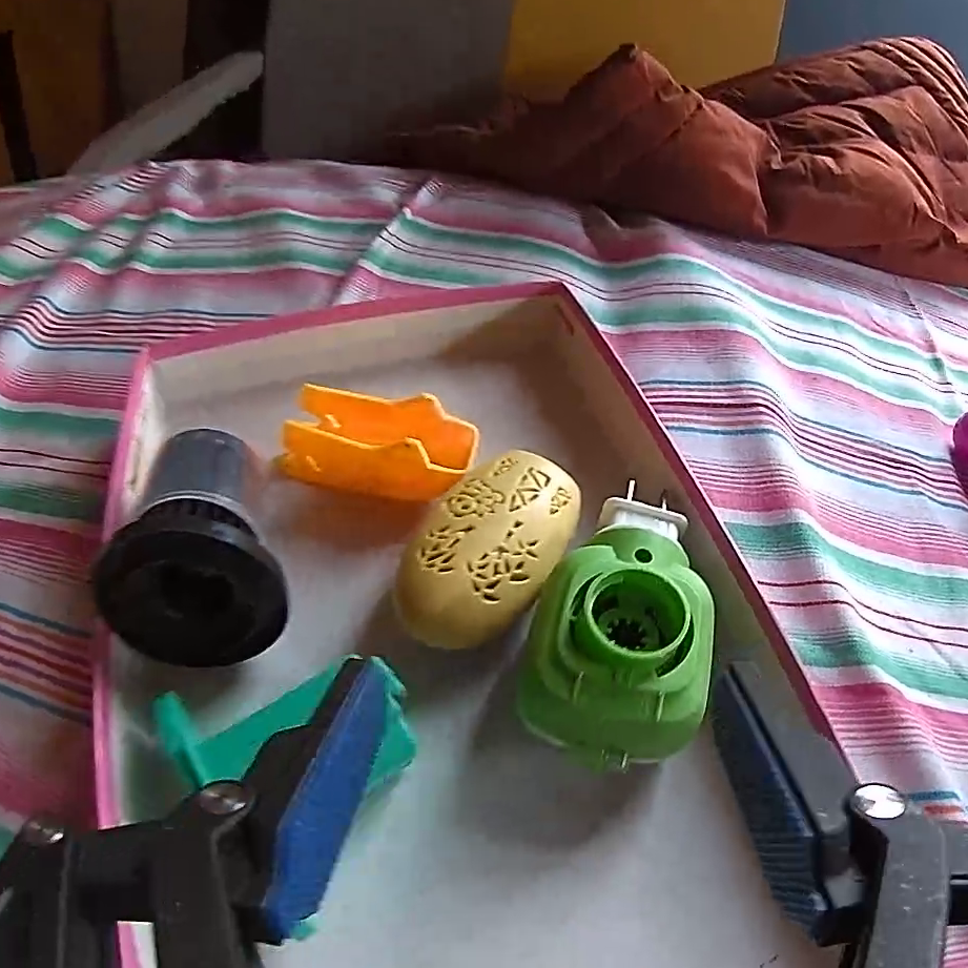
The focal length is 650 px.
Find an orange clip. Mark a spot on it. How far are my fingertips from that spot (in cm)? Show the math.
Where the fingertips would meet: at (545, 668), depth ≈ 13.1 cm
Orange clip: at (403, 451), depth ≈ 20.9 cm
Forward = object depth − fingertip depth = 20.9 − 13.1 = 7.8 cm
Right of the fingertips ≈ -4.7 cm
Down from the fingertips ≈ -5.1 cm
Total distance = √(forward² + right² + down²) = √(7.8² + (-4.7)² + (-5.1)²) = 10.4 cm
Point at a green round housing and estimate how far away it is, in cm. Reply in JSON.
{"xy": [613, 678], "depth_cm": 15.7}
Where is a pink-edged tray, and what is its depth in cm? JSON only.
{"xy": [542, 944], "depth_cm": 14.1}
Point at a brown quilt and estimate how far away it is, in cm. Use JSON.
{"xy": [864, 151], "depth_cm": 41.1}
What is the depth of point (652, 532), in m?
0.188
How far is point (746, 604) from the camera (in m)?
0.189
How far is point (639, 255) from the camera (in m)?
0.364
